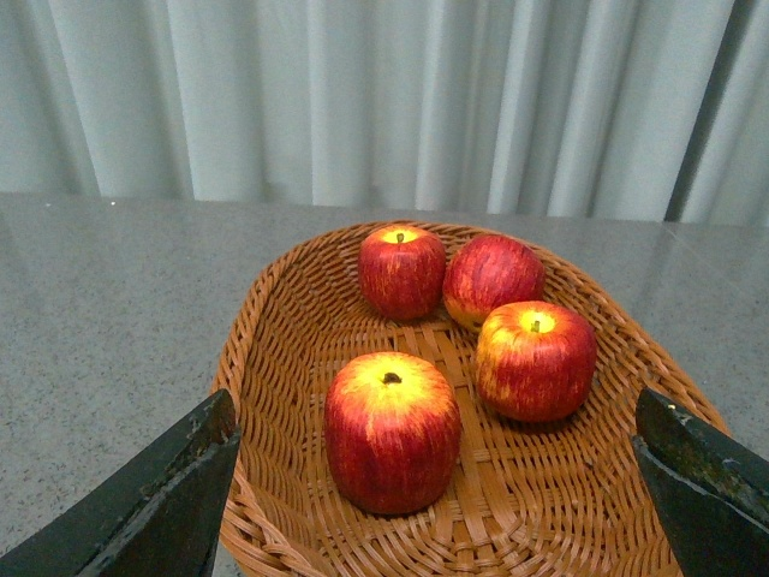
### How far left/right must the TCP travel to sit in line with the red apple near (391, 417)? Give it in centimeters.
Left: 0.6 cm

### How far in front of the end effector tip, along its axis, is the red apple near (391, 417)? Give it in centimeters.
7.9 cm

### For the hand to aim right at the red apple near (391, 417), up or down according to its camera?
Down

